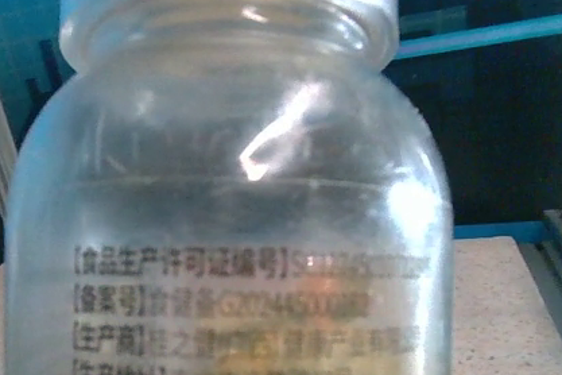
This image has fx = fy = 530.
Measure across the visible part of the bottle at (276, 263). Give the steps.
True size ≈ 5.3 cm
Edge pixels: (7, 263), (450, 263)
Apparent size = 450 − 7 = 443 px
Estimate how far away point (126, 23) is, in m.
0.06
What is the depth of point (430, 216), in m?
0.06
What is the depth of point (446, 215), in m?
0.07
